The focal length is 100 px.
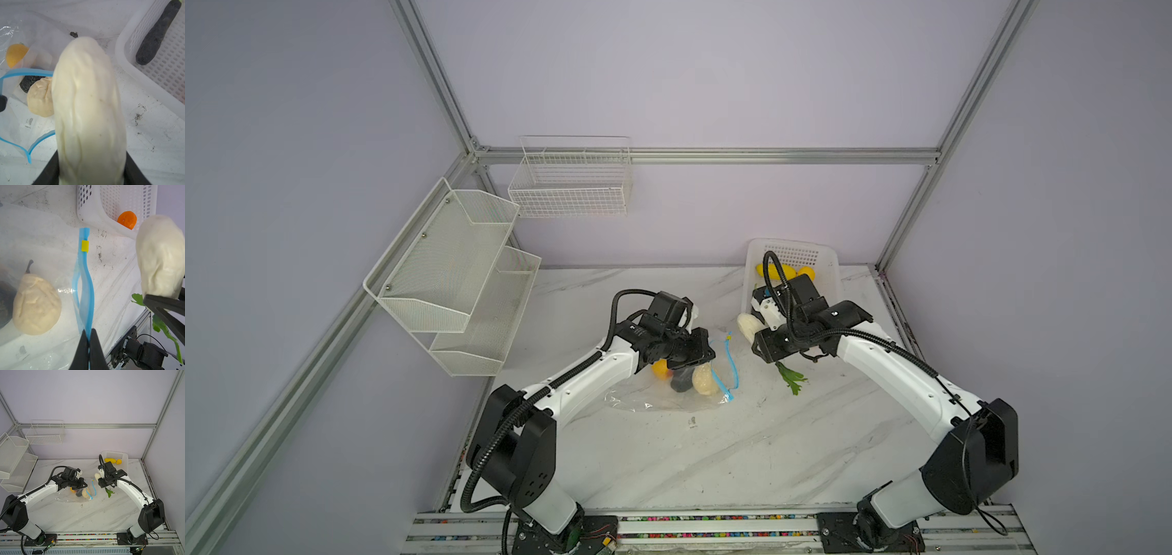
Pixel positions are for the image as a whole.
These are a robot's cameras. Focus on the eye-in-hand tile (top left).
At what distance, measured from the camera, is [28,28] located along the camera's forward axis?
0.947ft

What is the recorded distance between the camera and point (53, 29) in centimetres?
28.1

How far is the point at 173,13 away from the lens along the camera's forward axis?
0.724 ft

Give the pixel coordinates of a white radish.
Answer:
(88, 104)

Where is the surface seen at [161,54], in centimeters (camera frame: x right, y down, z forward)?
(16.3, -8.5, 24.7)

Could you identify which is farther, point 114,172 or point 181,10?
point 181,10

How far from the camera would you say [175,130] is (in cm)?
24.4

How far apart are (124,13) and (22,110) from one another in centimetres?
36.1

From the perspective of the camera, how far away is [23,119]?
0.28m

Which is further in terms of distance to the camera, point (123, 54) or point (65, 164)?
point (123, 54)

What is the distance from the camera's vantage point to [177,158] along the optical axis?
0.793ft

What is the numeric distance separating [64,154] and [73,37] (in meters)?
0.28

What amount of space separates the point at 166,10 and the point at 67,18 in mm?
237

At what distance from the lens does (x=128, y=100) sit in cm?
25.5

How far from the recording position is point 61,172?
0.222 ft

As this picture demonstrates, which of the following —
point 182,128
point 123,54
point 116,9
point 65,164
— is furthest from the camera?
point 116,9

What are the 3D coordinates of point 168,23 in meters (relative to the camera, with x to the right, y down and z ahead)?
(0.162, -0.139, 0.220)

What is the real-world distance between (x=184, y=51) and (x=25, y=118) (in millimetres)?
424
